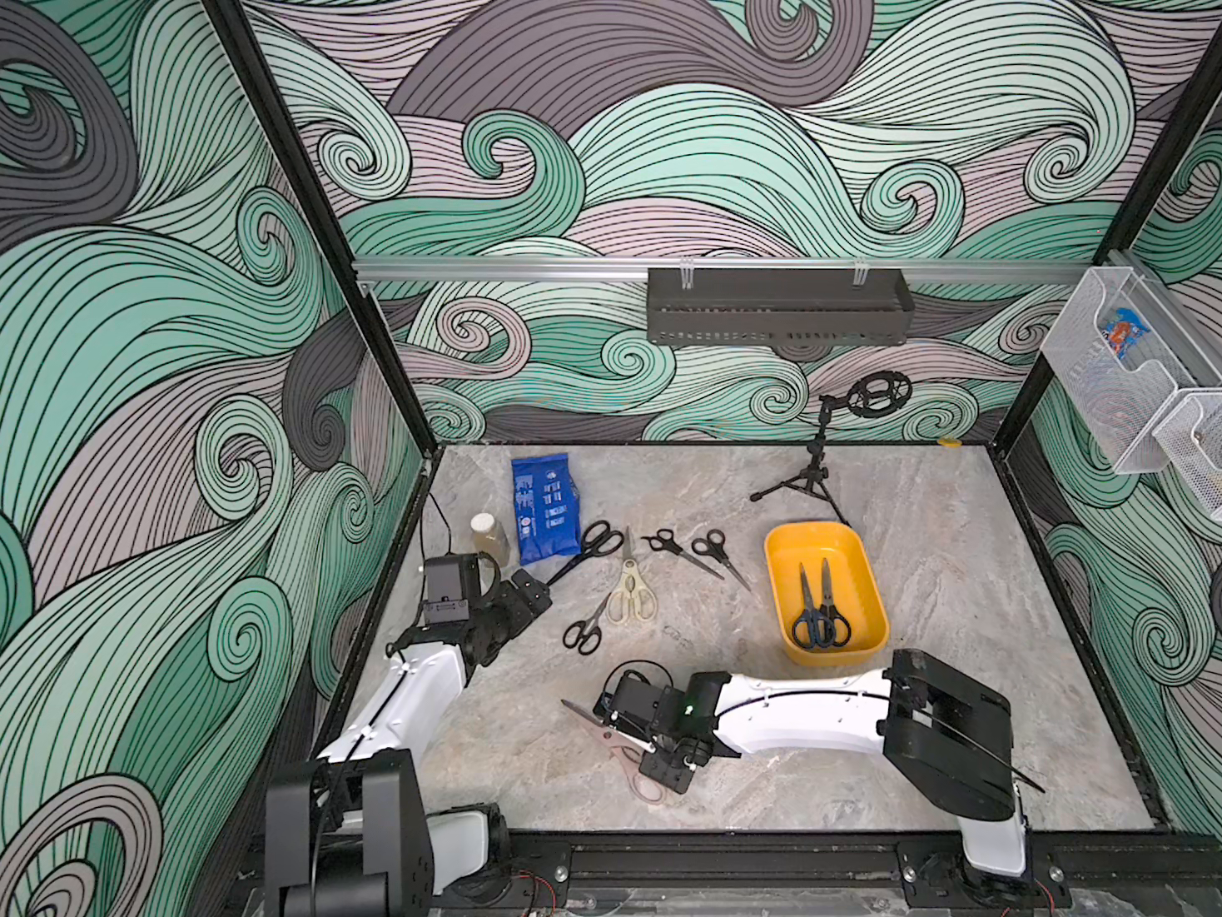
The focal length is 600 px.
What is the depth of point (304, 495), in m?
0.886
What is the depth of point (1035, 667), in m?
0.929
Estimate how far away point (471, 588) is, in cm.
72.0
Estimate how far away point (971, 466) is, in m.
1.207
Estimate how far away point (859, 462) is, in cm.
121.2
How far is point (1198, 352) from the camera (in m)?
0.761
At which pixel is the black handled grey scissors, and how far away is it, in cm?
(586, 636), 95.9 cm
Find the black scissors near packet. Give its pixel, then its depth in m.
(598, 540), 1.078 m
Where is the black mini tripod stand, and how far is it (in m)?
(881, 394), 0.920 m
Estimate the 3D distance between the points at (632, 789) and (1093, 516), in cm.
85.9
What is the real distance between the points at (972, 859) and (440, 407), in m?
1.127
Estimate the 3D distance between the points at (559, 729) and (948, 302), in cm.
93.6
